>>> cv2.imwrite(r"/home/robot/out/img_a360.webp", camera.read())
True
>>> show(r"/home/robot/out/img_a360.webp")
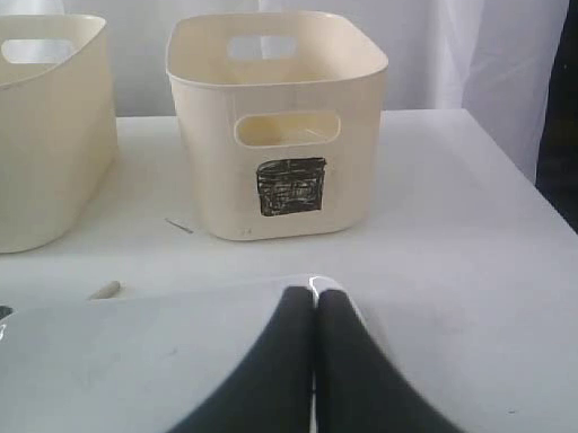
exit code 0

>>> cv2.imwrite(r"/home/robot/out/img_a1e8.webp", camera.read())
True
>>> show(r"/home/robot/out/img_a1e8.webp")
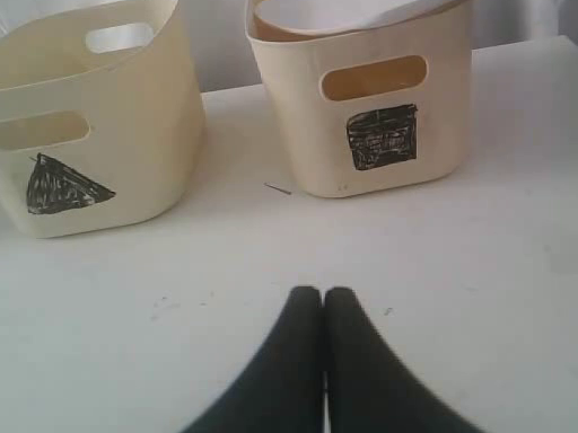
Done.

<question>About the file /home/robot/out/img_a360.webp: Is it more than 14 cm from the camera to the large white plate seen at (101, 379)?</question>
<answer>yep</answer>
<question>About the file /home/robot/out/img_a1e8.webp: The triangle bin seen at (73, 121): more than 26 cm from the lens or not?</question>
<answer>yep</answer>
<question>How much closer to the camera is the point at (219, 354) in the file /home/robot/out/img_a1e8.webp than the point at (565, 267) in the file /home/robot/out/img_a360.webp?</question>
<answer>7.0 cm</answer>
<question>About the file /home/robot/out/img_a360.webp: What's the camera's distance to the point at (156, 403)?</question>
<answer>33.7 cm</answer>
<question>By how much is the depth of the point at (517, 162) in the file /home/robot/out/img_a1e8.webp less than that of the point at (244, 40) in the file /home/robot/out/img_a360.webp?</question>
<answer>17.2 cm</answer>
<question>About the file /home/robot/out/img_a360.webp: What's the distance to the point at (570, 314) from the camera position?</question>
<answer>39.2 cm</answer>
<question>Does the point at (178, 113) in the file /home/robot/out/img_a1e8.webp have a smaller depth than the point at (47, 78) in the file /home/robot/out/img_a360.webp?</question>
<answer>nope</answer>
